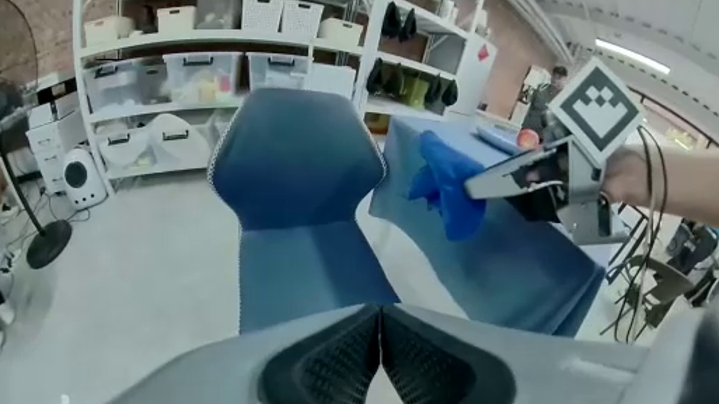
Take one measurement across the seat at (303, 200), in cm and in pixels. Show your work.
Actual span ≈ 42.1 cm
Edge pixels: (235, 213), (373, 187)
Apparent span = sqrt((373 - 235)^2 + (213 - 187)^2) = 140 px
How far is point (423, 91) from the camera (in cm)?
203.7
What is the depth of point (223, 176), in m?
0.452
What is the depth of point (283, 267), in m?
0.566
